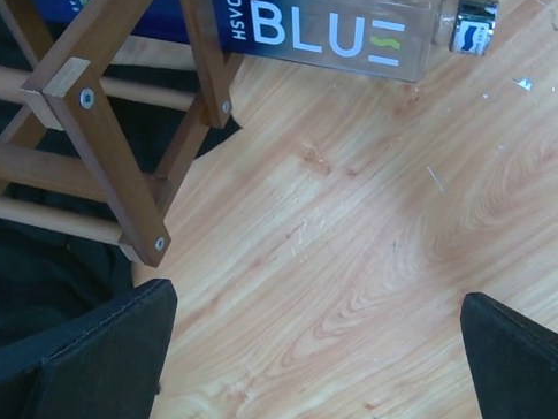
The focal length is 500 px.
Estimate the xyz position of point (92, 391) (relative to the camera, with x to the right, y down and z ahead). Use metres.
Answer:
(-0.036, 0.035, 0.097)

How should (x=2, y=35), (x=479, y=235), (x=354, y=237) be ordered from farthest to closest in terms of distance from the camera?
1. (x=2, y=35)
2. (x=354, y=237)
3. (x=479, y=235)

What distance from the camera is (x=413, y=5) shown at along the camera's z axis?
10.72 inches

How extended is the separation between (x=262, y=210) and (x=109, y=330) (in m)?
0.323

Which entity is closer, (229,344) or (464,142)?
(464,142)

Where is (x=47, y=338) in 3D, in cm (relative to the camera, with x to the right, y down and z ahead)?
(-4.4, 2.5, 9.8)

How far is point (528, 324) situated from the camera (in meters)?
0.107

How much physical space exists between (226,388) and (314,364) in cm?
9.2

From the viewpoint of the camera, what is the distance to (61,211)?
286mm

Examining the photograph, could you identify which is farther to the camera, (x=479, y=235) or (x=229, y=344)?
(x=229, y=344)

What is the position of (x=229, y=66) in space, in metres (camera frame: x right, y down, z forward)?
(-0.033, -0.097, 0.345)

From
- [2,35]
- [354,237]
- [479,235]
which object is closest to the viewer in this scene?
[479,235]

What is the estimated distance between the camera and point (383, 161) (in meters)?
0.392

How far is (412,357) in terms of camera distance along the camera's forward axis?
413 mm

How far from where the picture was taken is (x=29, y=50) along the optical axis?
1.083ft

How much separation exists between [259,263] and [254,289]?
0.99 inches

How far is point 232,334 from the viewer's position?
1.490 feet

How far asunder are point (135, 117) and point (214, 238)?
0.121 meters

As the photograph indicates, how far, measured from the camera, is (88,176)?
10.95 inches

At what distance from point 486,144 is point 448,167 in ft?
0.107

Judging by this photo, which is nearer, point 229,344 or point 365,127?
point 365,127

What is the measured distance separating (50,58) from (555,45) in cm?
32.7

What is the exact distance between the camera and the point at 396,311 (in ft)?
1.344
